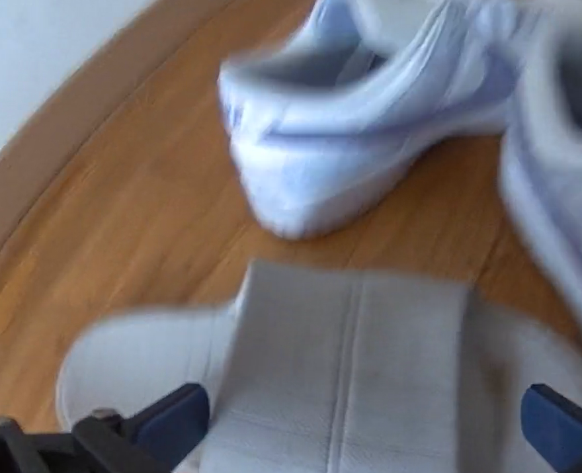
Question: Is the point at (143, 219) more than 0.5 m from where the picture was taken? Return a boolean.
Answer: false

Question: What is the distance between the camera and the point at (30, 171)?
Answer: It's about 0.35 m away.

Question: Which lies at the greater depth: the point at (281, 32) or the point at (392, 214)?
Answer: The point at (281, 32), it's more distant.

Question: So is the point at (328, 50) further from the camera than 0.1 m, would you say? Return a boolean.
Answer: true

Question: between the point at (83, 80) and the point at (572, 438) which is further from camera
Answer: That's the point at (83, 80).

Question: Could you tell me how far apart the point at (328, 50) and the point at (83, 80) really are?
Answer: I'd say 0.27 m.

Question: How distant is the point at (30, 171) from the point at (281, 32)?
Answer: Estimated: 0.23 m.

